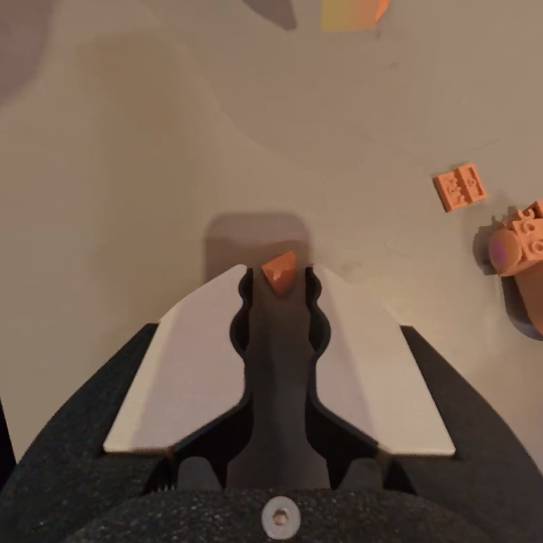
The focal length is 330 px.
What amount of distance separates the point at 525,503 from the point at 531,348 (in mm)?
105

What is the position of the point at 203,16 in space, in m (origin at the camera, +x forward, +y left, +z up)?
(0.167, 0.032, 0.121)

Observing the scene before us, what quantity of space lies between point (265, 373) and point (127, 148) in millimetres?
127

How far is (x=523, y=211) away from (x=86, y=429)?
0.161 meters

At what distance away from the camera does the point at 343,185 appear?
0.150m

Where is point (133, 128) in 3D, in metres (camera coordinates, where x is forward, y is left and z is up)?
(0.166, 0.067, 0.068)

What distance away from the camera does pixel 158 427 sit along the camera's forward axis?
0.212ft

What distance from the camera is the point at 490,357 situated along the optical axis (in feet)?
0.440

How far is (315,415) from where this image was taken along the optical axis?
6.9 cm

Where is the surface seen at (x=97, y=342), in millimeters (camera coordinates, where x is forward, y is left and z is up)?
(157, 83, -36)

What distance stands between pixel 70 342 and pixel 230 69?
15.2cm

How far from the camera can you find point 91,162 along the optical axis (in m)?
0.167

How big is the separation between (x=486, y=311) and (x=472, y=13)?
13.2 centimetres

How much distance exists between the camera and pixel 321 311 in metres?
0.099

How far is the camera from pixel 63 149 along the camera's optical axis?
0.170 metres

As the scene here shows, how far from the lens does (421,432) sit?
0.063m

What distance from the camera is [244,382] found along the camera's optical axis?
75 millimetres
